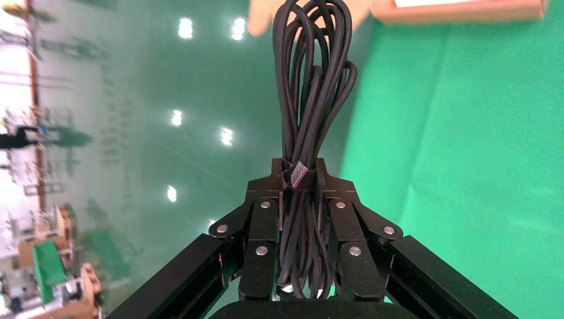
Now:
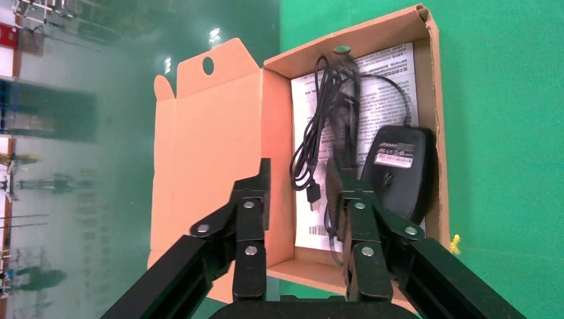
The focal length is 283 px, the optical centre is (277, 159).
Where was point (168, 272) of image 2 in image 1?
on the gripper
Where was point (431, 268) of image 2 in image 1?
on the gripper
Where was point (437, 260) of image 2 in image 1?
on the gripper
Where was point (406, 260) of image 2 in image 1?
on the gripper
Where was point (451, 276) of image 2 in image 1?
on the gripper
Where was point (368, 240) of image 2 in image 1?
on the gripper
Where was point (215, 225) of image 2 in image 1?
on the gripper
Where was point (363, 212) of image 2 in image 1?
on the gripper
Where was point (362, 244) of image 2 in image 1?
on the gripper
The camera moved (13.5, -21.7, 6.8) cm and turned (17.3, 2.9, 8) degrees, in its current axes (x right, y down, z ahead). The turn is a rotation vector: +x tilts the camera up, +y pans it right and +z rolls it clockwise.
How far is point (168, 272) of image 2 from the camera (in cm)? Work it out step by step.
In image 1: it moves with the camera, so can't triangulate
Estimated depth ≈ 8.5 cm
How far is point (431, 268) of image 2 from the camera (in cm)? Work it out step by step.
In image 1: it moves with the camera, so can't triangulate
Estimated depth ≈ 9.2 cm
